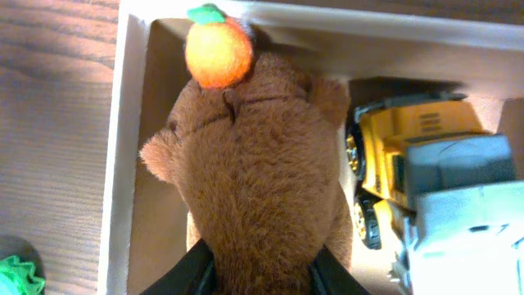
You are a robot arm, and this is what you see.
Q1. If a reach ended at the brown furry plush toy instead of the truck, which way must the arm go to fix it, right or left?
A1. right

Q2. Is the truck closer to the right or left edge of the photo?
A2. right

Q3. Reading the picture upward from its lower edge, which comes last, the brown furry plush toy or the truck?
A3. the brown furry plush toy

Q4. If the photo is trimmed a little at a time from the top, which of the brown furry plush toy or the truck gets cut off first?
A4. the brown furry plush toy

